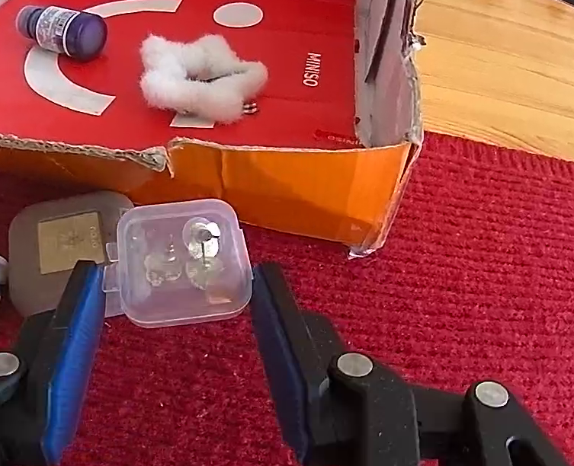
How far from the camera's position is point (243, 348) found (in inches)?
6.07

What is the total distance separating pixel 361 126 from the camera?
220mm

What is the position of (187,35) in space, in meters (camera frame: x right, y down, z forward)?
(-0.057, -0.119, 0.262)

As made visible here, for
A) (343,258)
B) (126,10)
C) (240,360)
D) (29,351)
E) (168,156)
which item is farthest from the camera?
(126,10)

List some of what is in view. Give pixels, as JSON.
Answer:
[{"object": "clear square plastic box", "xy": [184, 261]}]

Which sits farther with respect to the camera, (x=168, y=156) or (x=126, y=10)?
(x=126, y=10)

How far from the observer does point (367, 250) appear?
7.10 inches

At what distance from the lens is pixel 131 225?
0.12 m

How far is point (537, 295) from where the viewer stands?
0.590 ft

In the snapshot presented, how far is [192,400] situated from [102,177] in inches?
3.26

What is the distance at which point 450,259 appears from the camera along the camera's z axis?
0.19m

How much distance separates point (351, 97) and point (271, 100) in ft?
0.14

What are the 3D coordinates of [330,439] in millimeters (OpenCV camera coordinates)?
(8, 34, 71)

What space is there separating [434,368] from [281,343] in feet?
0.30

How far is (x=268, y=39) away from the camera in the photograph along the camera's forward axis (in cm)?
26.5

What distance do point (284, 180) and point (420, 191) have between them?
90 millimetres

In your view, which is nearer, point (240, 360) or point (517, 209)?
point (240, 360)

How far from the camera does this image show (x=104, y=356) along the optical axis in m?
0.14
